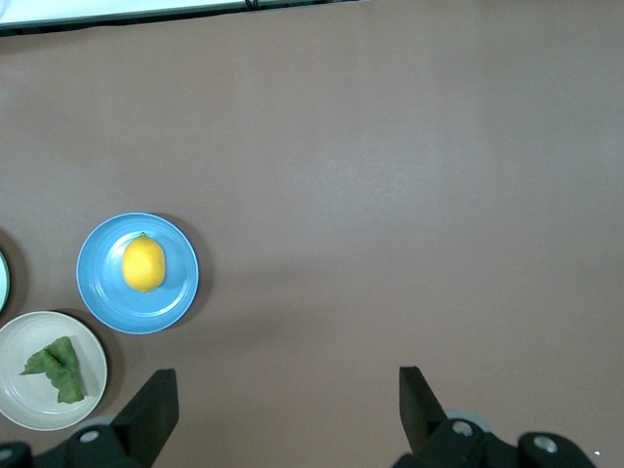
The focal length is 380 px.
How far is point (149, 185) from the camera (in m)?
0.624
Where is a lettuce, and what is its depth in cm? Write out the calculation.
Position in the image: (58, 369)
Edges: (41, 350), (75, 402)
Size in pixels = √((75 − 41)² + (402 − 350)²) = 62 px
Real size ≈ 10.0 cm
Distance from the camera = focal length × real size ÷ size in pixels = 380 × 10.0 ÷ 62 = 61.3 cm
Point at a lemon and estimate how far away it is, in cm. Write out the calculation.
Position in the image: (144, 263)
Edges: (143, 235), (143, 292)
Size in pixels = 292 − 235 = 57 px
Real size ≈ 8.8 cm
Distance from the camera = focal length × real size ÷ size in pixels = 380 × 8.8 ÷ 57 = 58.7 cm
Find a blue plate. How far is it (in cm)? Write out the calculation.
Position in the image: (180, 293)
Edges: (76, 273), (199, 273)
Size in pixels = 199 − 76 = 123 px
Real size ≈ 19.7 cm
Distance from the camera = focal length × real size ÷ size in pixels = 380 × 19.7 ÷ 123 = 60.9 cm
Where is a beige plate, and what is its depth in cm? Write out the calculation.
Position in the image: (28, 399)
Edges: (54, 312), (54, 430)
Size in pixels = 430 − 312 = 118 px
Real size ≈ 19.2 cm
Distance from the camera = focal length × real size ÷ size in pixels = 380 × 19.2 ÷ 118 = 61.8 cm
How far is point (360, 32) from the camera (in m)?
0.617
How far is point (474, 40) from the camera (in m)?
0.618
